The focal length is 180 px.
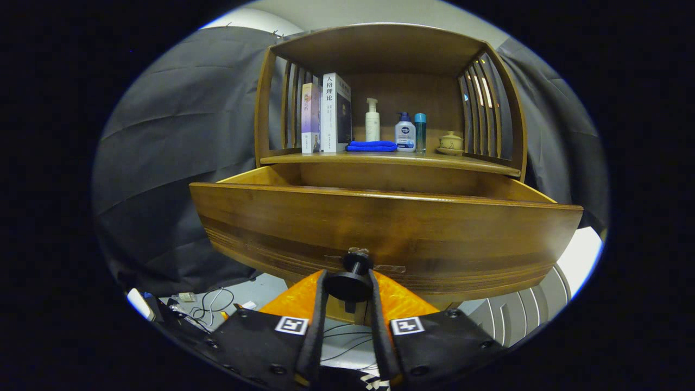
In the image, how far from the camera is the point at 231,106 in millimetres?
649

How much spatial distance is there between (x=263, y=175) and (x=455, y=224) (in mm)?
360

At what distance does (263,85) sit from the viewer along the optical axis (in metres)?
0.288

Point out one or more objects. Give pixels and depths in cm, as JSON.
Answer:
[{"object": "teal bottle", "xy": [421, 132], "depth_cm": 46.0}, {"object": "countertop", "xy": [337, 159], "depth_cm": 30.2}, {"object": "small lidded teacup", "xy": [451, 142], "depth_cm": 43.4}, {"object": "dark round drawer knob", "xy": [351, 282], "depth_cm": 11.3}, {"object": "white pump bottle", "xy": [372, 120], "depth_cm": 47.8}, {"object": "folded blue cloth", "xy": [372, 145], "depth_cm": 45.3}]

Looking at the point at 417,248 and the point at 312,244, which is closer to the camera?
the point at 417,248

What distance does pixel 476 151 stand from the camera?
416mm

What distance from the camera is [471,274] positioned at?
136mm

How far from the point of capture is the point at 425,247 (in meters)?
0.134

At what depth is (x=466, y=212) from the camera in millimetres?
113

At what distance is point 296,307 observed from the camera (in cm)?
8.3

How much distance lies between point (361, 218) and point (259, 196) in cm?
9.9

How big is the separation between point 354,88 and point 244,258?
0.688 metres

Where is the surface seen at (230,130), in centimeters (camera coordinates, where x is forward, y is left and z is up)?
(68.8, 63.0, 43.0)

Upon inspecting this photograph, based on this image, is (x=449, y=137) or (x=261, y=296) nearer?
(x=449, y=137)

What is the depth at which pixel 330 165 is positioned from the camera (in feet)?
1.442

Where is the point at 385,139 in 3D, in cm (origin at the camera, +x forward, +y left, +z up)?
(58.5, -11.8, 25.8)

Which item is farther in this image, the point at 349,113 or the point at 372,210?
the point at 349,113

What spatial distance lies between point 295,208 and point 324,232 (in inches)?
1.36
